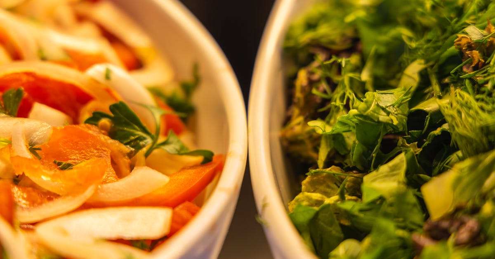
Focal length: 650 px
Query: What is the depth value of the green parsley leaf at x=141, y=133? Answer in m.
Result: 0.226 m.
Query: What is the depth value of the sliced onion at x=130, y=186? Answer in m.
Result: 0.205 m.
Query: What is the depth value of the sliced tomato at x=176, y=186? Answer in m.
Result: 0.213 m.
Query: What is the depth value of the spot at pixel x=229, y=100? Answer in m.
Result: 0.239 m.
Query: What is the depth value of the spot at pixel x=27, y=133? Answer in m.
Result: 0.210 m.
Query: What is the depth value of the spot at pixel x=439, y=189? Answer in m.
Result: 0.182 m.
